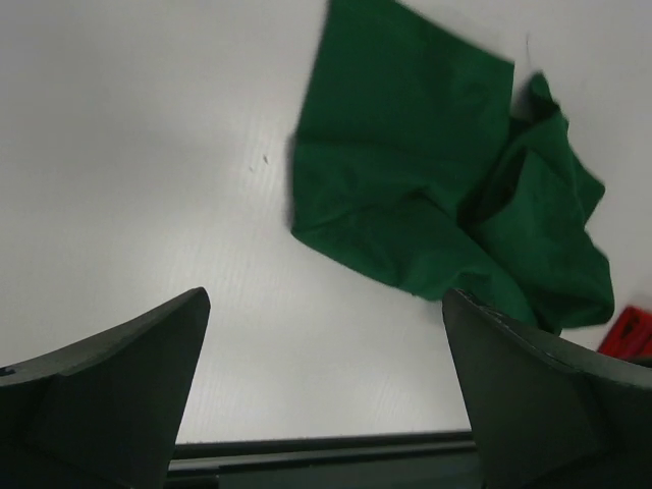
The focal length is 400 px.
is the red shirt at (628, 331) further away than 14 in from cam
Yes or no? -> yes
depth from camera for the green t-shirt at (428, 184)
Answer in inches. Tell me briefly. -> About 13.1 in.
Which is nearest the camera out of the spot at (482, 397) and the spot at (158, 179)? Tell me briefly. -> The nearer one is the spot at (482, 397).
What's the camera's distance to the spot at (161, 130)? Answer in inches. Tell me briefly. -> 10.5 in from the camera.
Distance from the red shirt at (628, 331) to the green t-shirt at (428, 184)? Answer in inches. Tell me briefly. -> 18.4 in or so.
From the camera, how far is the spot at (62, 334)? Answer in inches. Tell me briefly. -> The spot at (62, 334) sits about 11.4 in away.
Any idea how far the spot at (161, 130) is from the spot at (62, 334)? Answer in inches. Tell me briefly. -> Roughly 6.5 in.
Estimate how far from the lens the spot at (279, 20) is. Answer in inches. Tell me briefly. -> Roughly 10.7 in.
